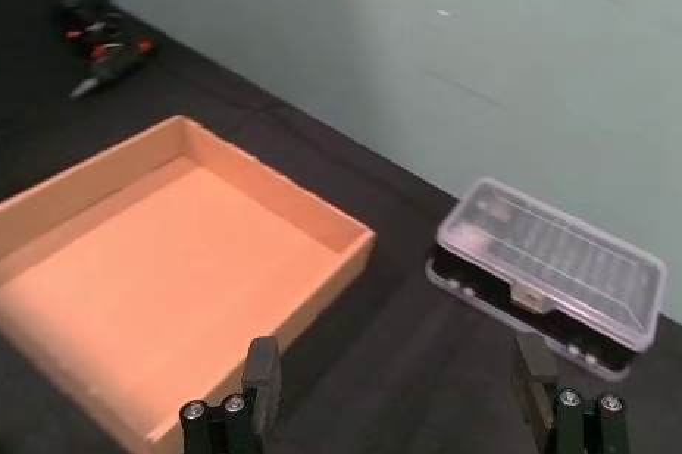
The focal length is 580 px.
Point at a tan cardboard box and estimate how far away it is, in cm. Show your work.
Position in the image: (134, 274)
Endpoints: (38, 367), (245, 154)
Apparent span = √((245 − 38)² + (367 − 154)²) = 297 px
Actual span ≈ 20.8 cm
Distance from the camera = focal length × actual span ÷ apparent span = 580 × 20.8 ÷ 297 = 40.6 cm
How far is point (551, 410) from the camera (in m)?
0.136
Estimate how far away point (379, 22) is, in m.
0.834
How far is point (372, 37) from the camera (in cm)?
85.4
